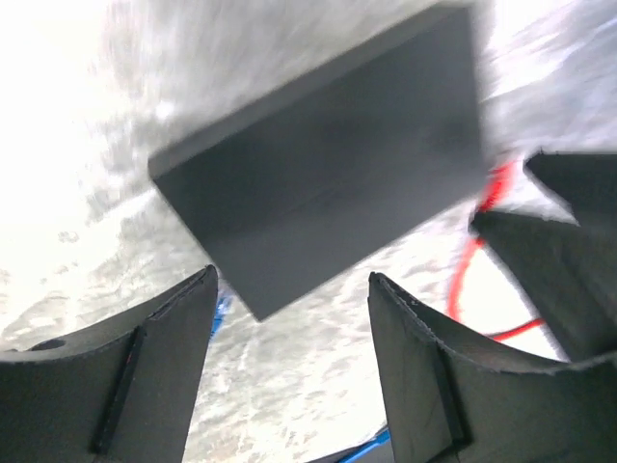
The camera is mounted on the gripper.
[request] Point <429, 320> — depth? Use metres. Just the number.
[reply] 0.095
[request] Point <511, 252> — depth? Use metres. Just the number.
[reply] 0.143
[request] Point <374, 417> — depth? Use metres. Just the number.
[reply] 0.360
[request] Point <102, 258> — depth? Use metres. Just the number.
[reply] 0.181
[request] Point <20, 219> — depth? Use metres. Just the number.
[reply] 0.159
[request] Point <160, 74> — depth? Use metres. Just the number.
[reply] 0.152
